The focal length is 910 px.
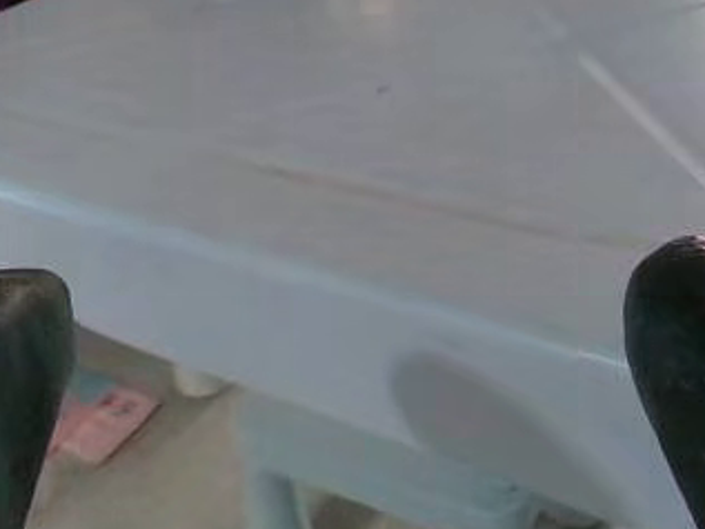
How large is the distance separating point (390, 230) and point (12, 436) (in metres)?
0.125

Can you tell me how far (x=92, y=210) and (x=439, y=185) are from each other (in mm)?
83

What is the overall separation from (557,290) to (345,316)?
4.2 centimetres

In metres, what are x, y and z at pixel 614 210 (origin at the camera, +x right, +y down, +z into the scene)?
(0.055, -0.012, 0.196)

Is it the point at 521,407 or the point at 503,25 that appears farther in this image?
the point at 503,25

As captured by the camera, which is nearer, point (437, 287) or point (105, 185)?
point (437, 287)

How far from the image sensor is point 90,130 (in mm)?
257

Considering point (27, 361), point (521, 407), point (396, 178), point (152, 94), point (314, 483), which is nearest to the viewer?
point (27, 361)

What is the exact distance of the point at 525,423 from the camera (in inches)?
6.57

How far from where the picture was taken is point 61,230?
222 millimetres

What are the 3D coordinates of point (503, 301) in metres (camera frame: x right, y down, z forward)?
(0.028, 0.007, 0.171)

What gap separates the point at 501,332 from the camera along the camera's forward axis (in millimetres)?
164

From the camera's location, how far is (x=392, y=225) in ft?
0.652

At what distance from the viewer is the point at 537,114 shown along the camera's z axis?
241 mm

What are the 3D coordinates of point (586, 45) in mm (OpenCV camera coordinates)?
(70, -66, 279)

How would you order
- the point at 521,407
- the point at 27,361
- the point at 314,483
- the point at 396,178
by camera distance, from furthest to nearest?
the point at 314,483 > the point at 396,178 > the point at 521,407 > the point at 27,361

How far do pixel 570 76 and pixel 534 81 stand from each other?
1.0 centimetres

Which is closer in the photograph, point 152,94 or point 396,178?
point 396,178

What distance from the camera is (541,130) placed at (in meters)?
0.233

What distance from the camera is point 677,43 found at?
274 mm

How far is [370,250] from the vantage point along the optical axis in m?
0.191

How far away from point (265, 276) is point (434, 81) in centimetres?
10.2

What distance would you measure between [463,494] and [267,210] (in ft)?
1.815
